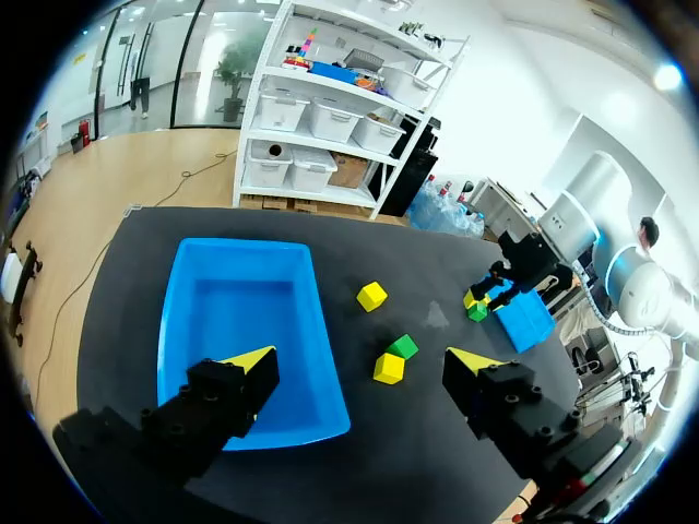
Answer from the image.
(1) From the camera, how far is the spot at (353, 97), in meters? Leave out the unit.
Solution: 1.46
(2) From this vantage point, how far off is the spot at (447, 212), in meters? Leave out the unit.
Solution: 1.77
(3) What distance is the spot at (360, 190) from the camera at, in meters? Leave out the unit.
Solution: 1.83
(4) What's the range from the camera to the spot at (480, 348), in meters? Leave out the unit.
Solution: 0.39
(5) The spot at (460, 86) is further than the spot at (332, 135) by how much, in meters? Leave out the unit.
Solution: 0.31
